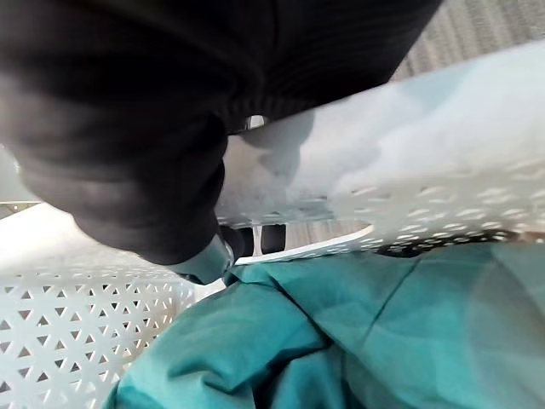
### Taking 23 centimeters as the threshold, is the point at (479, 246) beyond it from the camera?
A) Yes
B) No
B) No

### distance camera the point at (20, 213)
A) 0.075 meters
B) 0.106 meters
B) 0.106 meters

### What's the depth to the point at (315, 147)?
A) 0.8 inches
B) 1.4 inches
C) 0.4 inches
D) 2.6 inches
D) 2.6 inches

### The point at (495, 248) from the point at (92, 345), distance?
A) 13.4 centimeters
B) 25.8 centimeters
B) 25.8 centimeters

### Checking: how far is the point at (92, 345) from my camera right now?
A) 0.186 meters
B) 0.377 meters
A) 0.186 meters

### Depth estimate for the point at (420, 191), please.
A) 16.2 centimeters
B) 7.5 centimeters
B) 7.5 centimeters

